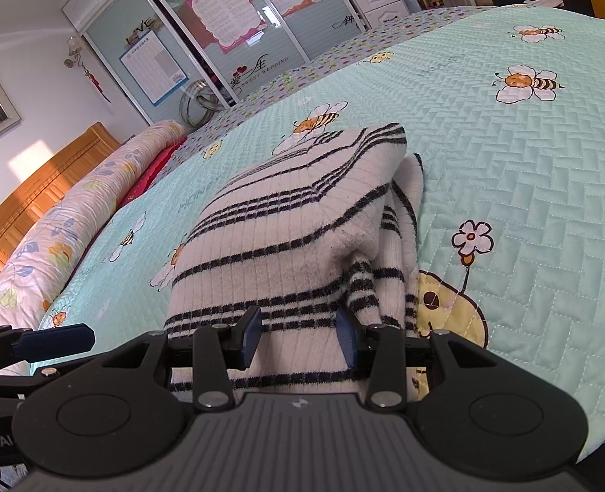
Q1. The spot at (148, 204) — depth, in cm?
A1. 79.6 centimeters

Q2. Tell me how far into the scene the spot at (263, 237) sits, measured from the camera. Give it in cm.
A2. 19.0 centimeters

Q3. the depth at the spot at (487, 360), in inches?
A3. 2.6 inches

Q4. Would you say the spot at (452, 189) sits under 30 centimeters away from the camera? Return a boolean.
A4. true

